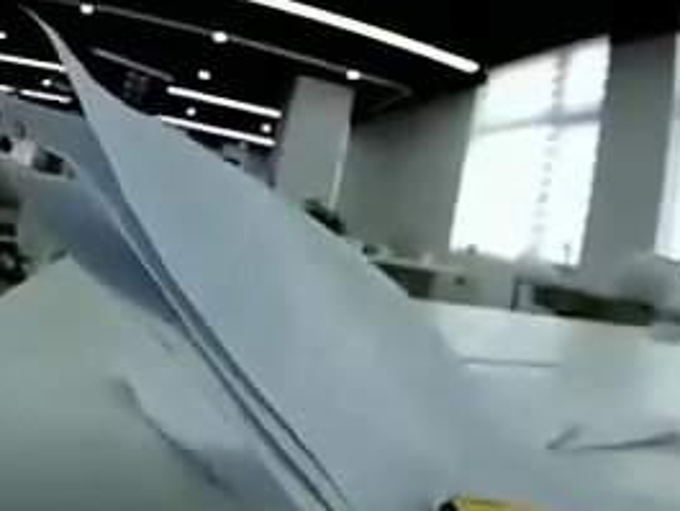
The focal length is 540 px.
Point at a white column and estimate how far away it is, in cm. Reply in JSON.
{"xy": [311, 142], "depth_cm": 602.6}
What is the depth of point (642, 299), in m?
2.65
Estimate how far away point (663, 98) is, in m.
3.12
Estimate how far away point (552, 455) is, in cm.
33.5
